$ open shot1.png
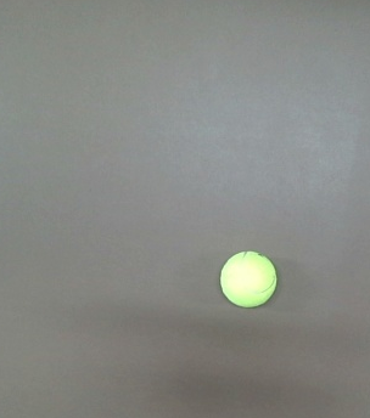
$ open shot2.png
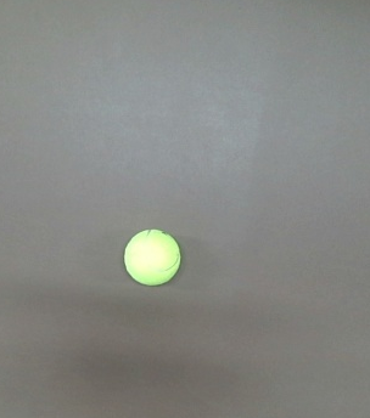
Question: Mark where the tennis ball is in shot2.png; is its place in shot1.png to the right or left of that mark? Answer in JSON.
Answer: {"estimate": "right"}

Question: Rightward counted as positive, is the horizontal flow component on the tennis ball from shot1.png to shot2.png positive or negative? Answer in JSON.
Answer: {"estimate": "negative"}

